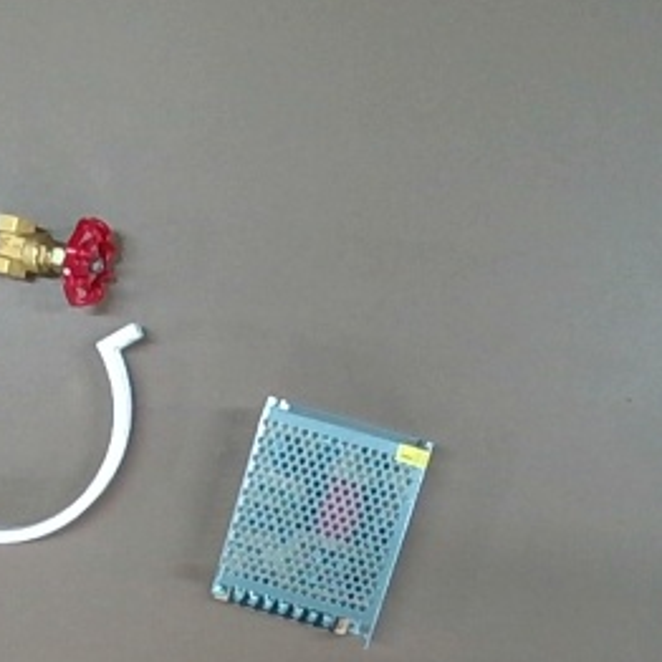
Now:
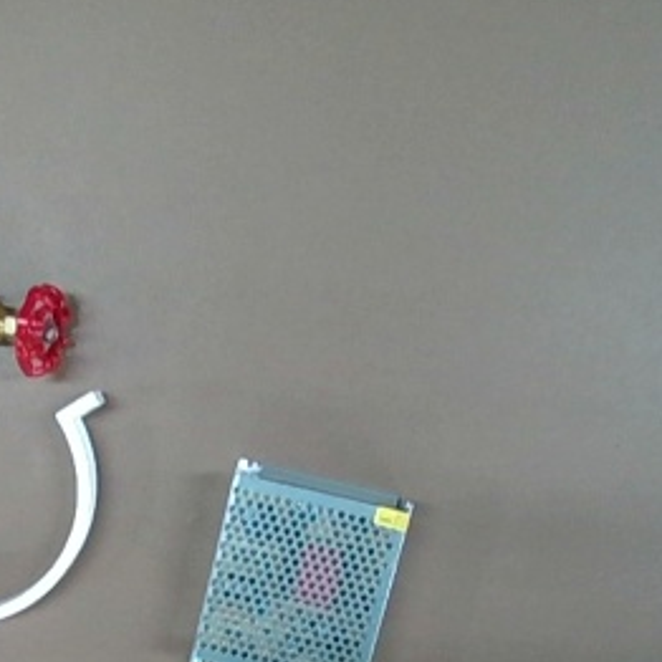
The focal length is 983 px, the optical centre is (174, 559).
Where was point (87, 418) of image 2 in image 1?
[125, 350]
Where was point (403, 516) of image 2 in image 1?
[422, 454]
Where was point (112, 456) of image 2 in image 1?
[147, 387]
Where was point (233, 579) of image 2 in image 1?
[259, 508]
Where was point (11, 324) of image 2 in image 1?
[59, 255]
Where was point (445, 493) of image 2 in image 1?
[463, 437]
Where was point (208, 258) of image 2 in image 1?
[248, 202]
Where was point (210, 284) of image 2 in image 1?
[249, 227]
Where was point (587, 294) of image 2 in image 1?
[607, 252]
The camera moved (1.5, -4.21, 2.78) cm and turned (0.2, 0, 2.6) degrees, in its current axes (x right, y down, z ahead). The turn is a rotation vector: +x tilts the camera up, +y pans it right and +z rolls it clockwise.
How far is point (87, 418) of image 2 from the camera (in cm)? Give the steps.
In image 1: (125, 350)
Lens distortion: small
With the camera's turn undone = (125, 350) rotated by (-0.2, 0, -2.6) degrees = (116, 356)
Shift in y = 356 − 418 = -62 px
Pixels from centre = 356 − 559 = -203 px
Depth = (focal length × move down − pixels from centre × move ahead) / shift = (983 × (-4.21) − (-203) × 2.78) / (-62) = (-4138.43 − (-564.34)) / (-62) = -3574.09 / (-62) = 57.6 cm
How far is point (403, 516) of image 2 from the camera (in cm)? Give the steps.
In image 1: (422, 454)
Lens distortion: small
With the camera's turn undone = (422, 454) rotated by (-0.2, 0, -2.6) degrees = (417, 446)
Shift in y = 446 − 516 = -70 px
Pixels from centre = 446 − 559 = -113 px
Depth = (focal length × move down − pixels from centre × move ahead) / shift = (983 × (-4.21) − (-113) × 2.78) / (-70) = (-4138.43 − (-314.14)) / (-70) = -3824.29 / (-70) = 54.6 cm
